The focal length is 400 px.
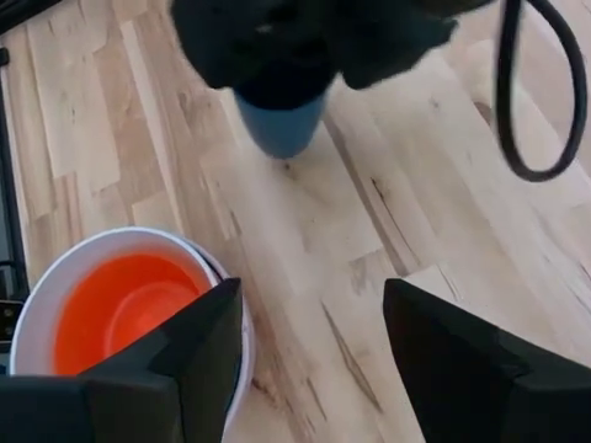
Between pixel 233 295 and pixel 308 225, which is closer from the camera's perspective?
pixel 233 295

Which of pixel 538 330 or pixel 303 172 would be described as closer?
pixel 538 330

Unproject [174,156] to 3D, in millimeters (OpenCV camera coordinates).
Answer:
(-132, -70, 429)

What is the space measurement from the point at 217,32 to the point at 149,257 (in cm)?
16.8

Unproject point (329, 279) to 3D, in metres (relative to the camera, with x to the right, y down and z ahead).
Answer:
(0.030, 0.052, 0.359)

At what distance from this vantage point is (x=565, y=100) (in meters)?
0.363

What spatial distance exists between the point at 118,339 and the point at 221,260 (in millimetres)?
115

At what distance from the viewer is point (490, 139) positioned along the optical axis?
1.203 ft

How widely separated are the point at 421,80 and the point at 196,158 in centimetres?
24.1

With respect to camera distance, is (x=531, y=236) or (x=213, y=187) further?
(x=213, y=187)

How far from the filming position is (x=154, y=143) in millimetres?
440

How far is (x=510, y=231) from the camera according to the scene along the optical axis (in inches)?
13.43

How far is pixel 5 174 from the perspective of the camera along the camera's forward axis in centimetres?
47.3

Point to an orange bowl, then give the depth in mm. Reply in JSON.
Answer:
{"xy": [127, 309], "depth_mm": 320}

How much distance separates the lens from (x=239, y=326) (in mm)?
98

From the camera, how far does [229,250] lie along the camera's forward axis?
0.386m

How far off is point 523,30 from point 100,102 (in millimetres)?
464

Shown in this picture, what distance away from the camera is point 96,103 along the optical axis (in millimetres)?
474
